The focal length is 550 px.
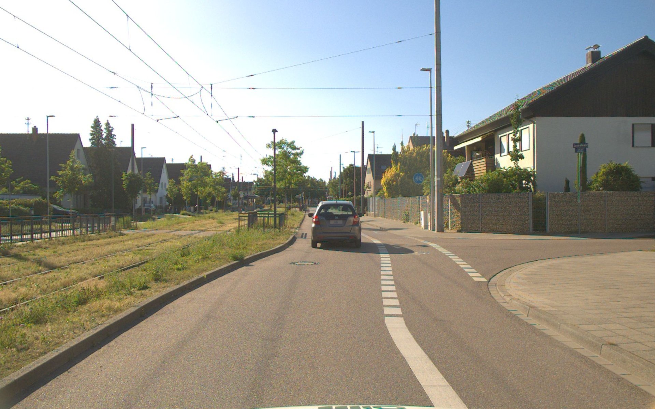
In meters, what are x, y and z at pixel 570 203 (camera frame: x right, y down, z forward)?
(10.87, 0.13, 25.22)

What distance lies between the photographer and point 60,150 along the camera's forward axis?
6227 centimetres

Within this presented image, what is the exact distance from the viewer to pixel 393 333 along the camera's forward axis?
6.55m

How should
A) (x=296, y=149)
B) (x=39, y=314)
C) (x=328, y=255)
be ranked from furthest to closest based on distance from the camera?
(x=296, y=149), (x=328, y=255), (x=39, y=314)

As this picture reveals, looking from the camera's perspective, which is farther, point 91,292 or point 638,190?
point 638,190

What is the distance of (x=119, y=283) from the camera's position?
31.9 feet

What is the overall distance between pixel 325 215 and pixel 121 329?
12.8 metres

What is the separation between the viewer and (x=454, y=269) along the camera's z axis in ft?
41.5

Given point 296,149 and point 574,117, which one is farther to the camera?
point 296,149

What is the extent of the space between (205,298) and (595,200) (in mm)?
21546

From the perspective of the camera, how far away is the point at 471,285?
1030 centimetres

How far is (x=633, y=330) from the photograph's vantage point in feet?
20.6

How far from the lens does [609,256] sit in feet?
49.9

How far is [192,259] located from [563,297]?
8.72m

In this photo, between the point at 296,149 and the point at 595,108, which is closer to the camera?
the point at 595,108

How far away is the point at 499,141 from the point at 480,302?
94.1ft

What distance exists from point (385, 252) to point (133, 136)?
190 ft

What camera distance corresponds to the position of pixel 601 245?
1828 centimetres

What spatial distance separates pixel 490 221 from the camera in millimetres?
26929

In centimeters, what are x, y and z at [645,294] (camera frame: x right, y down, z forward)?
(491, 140, 864)

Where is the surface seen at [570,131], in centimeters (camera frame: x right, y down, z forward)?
(1289, -363, 2992)

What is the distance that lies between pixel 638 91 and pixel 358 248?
2127 cm

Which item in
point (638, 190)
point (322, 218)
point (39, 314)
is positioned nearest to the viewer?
point (39, 314)
